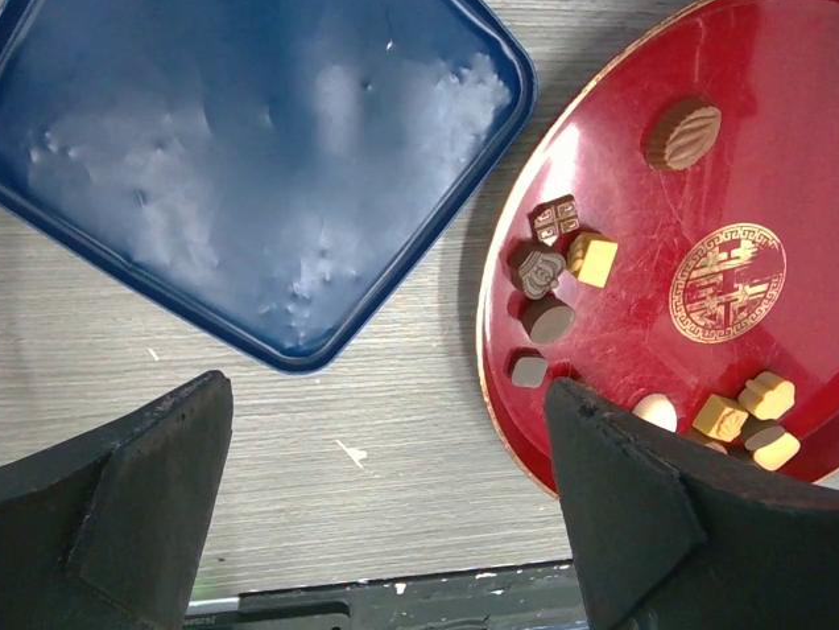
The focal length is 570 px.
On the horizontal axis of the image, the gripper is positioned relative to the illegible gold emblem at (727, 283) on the left.
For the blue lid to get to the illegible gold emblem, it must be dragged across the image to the right.
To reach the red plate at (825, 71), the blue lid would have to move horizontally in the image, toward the right.
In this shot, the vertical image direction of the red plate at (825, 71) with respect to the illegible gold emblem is up.
